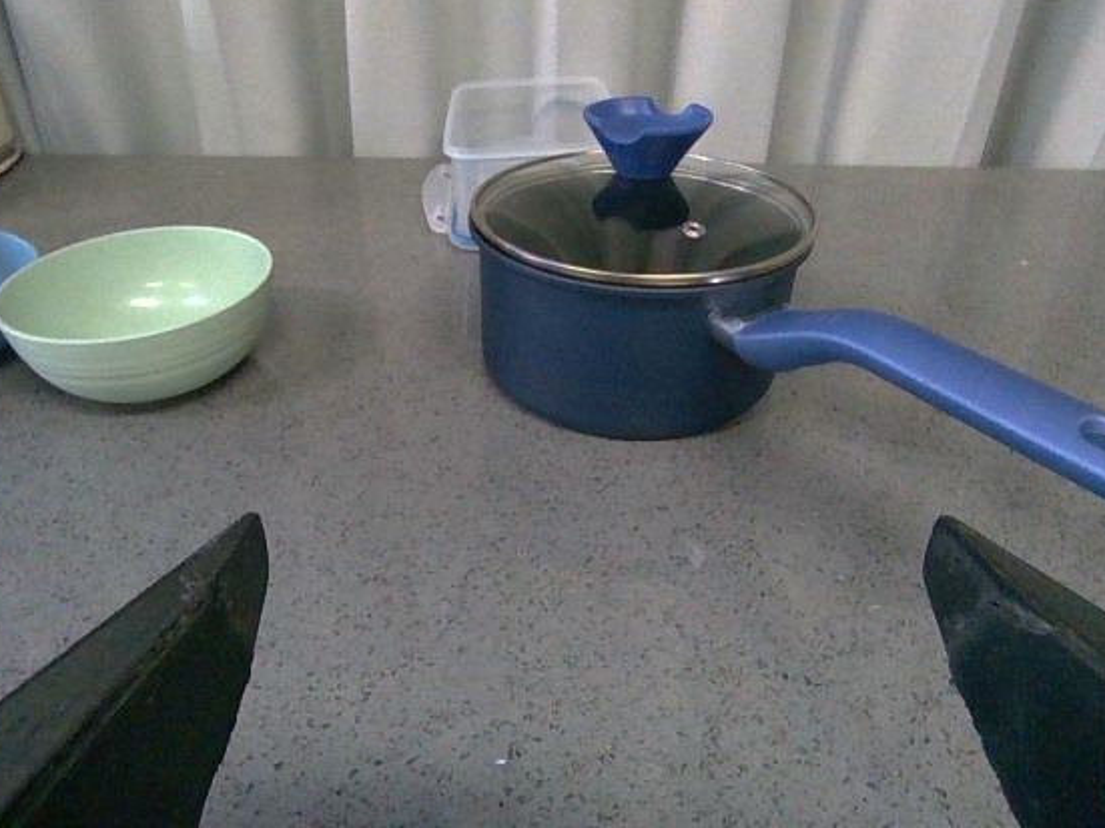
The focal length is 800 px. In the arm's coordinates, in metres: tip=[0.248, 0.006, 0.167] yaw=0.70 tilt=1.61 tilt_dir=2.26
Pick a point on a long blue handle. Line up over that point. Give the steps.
Long blue handle: at (1087, 446)
Spot straight below the gripper: below the picture
Offset right in the picture ≈ 0.157 m
Offset up in the picture ≈ 0.114 m
Picture right, in the arm's axes = (cos(yaw), sin(yaw)) = (cos(0.70), sin(0.70)) = (0.765, 0.644)
Picture up, in the arm's axes = (-sin(yaw), cos(yaw)) = (-0.644, 0.765)
Move = offset right × picture right + offset up × picture up = 0.157 × (0.765, 0.644) + 0.114 × (-0.644, 0.765) = (0.047, 0.188) m
New position = tip + move = (0.248, 0.006) + (0.047, 0.188) = (0.295, 0.194) m
Length of the move = √(0.047² + 0.188²) = 0.194 m
Lined up before the move (within 0.02 m)? 0.194 ≥ 0.02, so no
